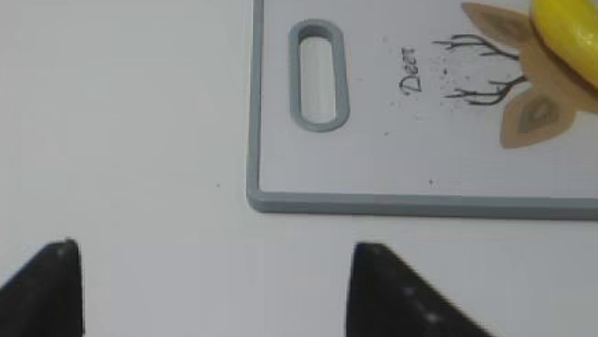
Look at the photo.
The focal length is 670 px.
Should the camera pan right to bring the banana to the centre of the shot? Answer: Yes
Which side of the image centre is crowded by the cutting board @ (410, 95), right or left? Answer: Right
